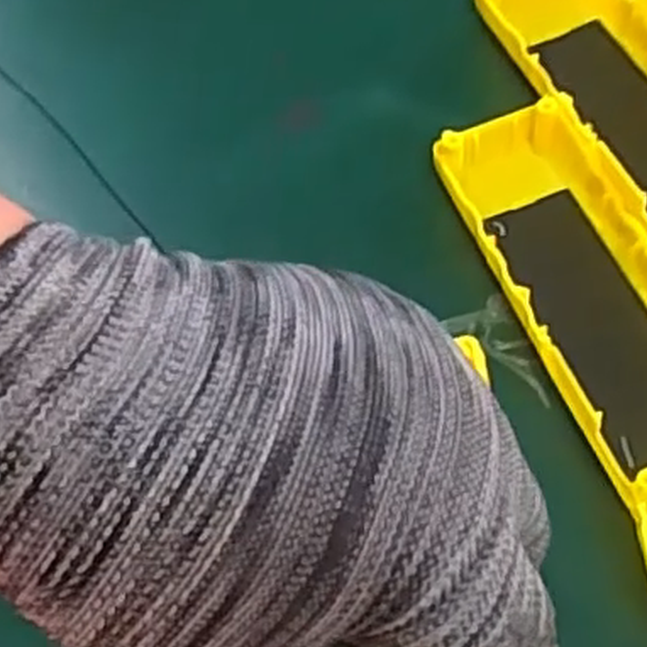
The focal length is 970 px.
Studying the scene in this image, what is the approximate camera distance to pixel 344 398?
0.16 metres

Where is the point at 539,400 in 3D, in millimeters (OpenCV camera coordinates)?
(63, 22, 278)

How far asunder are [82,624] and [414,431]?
0.206 ft

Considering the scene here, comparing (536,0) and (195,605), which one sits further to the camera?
(536,0)

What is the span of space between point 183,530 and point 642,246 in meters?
0.18

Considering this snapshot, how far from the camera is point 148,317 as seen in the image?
6.69 inches

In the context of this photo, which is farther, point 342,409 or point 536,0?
point 536,0

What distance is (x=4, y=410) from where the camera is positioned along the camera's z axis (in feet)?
0.52

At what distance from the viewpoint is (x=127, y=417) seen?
0.513ft

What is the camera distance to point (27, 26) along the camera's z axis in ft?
1.22

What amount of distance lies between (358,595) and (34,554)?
0.05m

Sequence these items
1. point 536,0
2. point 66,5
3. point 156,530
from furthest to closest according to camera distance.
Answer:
point 66,5 > point 536,0 > point 156,530

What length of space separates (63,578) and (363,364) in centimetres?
6.0

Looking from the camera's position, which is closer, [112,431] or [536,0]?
[112,431]

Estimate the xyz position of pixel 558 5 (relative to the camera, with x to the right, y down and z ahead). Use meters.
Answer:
(0.079, -0.107, 0.328)

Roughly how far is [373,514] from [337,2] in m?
0.26

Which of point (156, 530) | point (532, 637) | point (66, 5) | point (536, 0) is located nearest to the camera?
point (156, 530)

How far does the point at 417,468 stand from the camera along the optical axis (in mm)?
156

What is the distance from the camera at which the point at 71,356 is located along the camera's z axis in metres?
0.16

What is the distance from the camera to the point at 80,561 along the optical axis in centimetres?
15.4

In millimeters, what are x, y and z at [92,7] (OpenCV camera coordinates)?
(-88, -120, 376)

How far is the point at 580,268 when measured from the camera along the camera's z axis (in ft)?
1.00

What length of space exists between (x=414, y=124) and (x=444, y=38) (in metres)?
0.05
